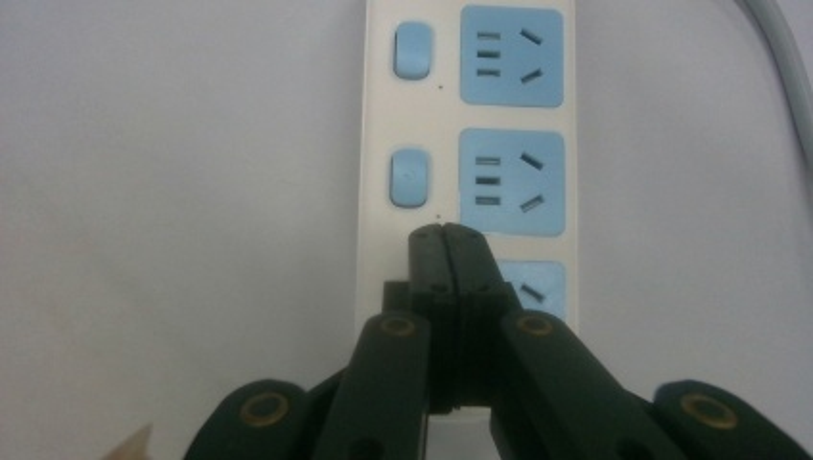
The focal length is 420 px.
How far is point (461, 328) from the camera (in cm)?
8.1
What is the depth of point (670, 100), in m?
0.171
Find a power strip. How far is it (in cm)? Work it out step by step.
Location: (470, 125)
Endpoints: (361, 164), (576, 164)
Size in pixels = 576 - 361 = 215 px
Actual size: about 7.0 cm
Depth = focal length * actual size / size in pixels = 420 * 7.0 / 215 = 13.7 cm
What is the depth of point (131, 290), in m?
0.155
